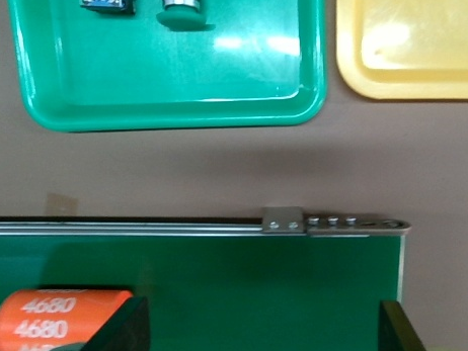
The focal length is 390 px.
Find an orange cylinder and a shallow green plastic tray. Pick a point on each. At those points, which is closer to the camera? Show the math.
Orange cylinder: pixel (37, 322), depth ≈ 28.1 cm
Shallow green plastic tray: pixel (95, 72), depth ≈ 34.2 cm
Compare the depths: 28.1 < 34.2
Answer: orange cylinder
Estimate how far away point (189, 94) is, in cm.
34.5
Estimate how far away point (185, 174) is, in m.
0.36
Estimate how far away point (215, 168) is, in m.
0.36
